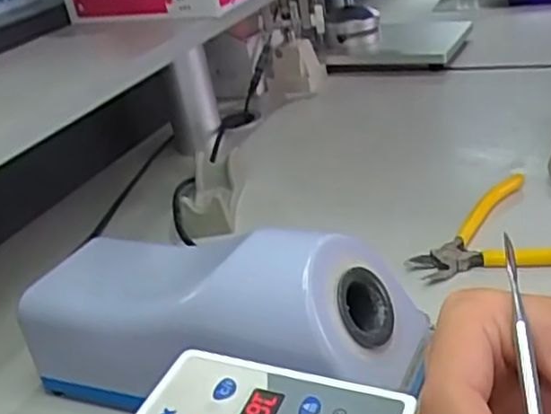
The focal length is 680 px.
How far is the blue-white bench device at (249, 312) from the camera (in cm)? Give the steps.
Edge pixels: (23, 335), (426, 315)
True size: about 21.1 cm
Apparent size = sqrt((426 - 23)^2 + (335 - 315)^2) = 403 px
Depth = focal length * true size / apparent size = 680 * 21.1 / 403 = 35.6 cm
